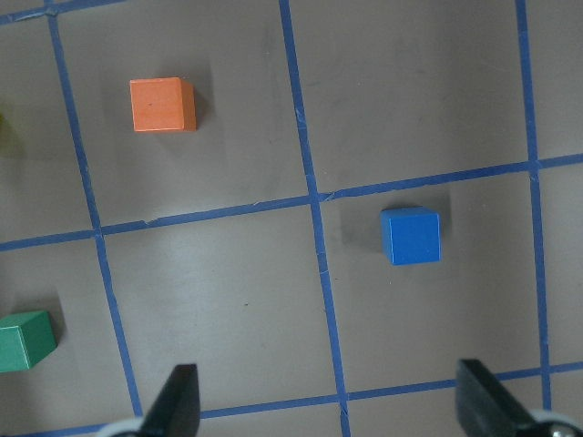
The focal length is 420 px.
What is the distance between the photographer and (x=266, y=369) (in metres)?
0.499

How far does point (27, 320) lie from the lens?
1.515 feet

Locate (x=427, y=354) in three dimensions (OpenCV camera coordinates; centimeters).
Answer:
(15.5, 15.8, 49.0)

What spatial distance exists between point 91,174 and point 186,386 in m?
0.399

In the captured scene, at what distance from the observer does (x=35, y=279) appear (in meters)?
0.488

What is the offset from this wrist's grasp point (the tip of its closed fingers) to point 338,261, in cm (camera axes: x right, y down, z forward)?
(3.9, -0.9, 31.5)

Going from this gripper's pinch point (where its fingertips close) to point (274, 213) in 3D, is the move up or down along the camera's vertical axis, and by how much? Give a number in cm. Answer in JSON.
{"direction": "up", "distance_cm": 6.3}

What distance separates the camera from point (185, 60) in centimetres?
44.5

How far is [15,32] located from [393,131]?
413 millimetres

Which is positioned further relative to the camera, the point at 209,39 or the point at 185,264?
the point at 185,264

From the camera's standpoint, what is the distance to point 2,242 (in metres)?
0.483

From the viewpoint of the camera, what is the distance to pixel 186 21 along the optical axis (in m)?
0.438

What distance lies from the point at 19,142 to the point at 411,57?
0.431 metres

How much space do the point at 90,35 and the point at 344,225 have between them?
1.103 ft

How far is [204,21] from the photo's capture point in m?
0.438

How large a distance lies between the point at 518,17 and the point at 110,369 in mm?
594

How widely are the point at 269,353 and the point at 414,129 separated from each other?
30.0cm

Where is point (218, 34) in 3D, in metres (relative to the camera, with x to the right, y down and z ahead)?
(-0.078, -0.192, 0.440)

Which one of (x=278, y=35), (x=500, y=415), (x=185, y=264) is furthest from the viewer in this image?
(x=185, y=264)

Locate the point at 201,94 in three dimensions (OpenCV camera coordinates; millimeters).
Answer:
(-97, -132, 450)

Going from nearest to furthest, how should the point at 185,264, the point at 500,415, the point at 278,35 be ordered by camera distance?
the point at 500,415 < the point at 278,35 < the point at 185,264

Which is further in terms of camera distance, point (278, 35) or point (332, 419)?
point (332, 419)

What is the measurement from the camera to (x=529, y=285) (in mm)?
474

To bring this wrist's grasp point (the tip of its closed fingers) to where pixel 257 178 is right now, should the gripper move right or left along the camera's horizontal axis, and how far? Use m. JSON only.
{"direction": "left", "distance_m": 0.051}

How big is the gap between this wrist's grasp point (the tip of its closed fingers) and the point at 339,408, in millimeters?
386

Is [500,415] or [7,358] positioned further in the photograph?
[7,358]

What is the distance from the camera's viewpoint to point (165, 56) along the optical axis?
445 millimetres
